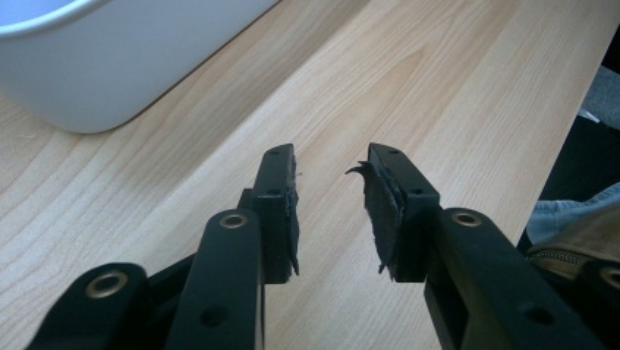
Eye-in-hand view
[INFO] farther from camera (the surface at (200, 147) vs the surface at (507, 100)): The surface at (507, 100)
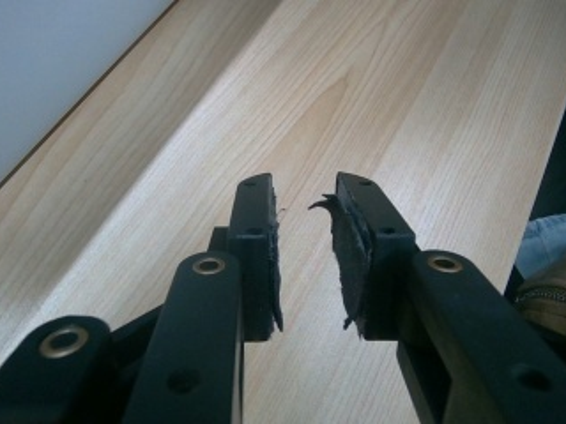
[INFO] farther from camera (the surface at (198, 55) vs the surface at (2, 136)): The surface at (198, 55)
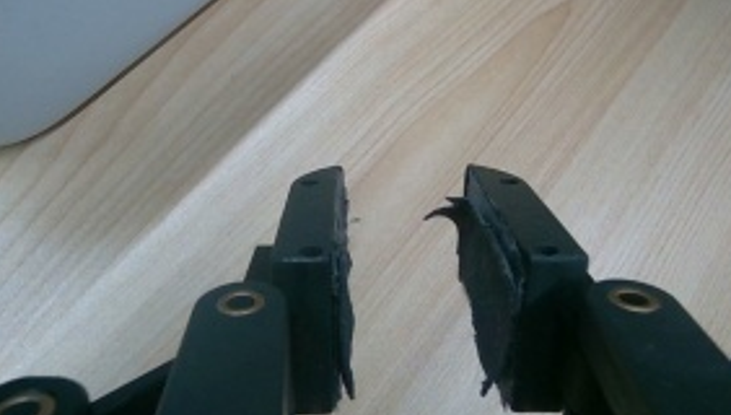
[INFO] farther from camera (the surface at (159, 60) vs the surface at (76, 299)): The surface at (159, 60)
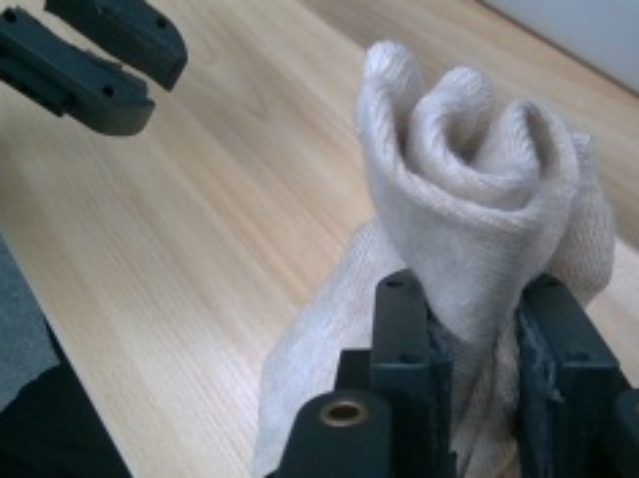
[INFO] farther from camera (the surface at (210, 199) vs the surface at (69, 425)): The surface at (69, 425)
